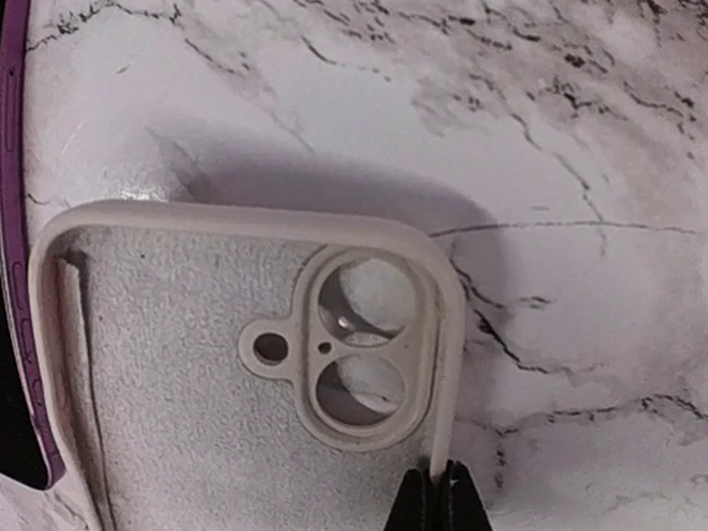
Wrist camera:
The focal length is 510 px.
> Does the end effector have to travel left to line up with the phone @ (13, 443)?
yes
